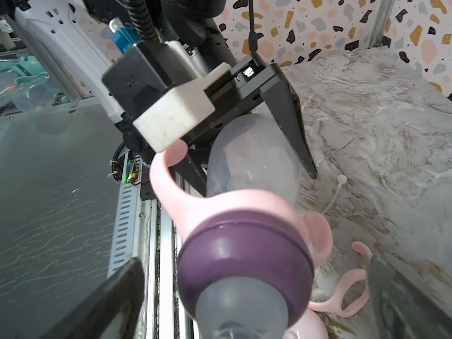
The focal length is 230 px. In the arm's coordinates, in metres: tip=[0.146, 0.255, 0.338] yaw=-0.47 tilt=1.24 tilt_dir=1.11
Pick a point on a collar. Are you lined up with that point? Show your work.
Collar: pixel (246, 256)
Spot straight below the gripper: (258, 269)
Gap right in the image ≈ -0.004 m
Gap up in the image ≈ -0.001 m
Image right, in the arm's axes = (cos(yaw), sin(yaw)) = (cos(-0.47), sin(-0.47)) = (0.892, -0.453)
Image up, in the arm's axes = (-sin(yaw), cos(yaw)) = (0.453, 0.892)
Move = gap right · image right + gap up · image up = -0.004 · (0.892, -0.453) + (-0.001) · (0.453, 0.892) = (-0.004, 0.001) m
Target = tip + move = (0.146, 0.255) + (-0.004, 0.001) = (0.142, 0.256) m
Distance to move = √((-0.004)² + 0.001²) = 0.004 m
Lined up (within 0.02 m)? 0.004 < 0.02, so yes
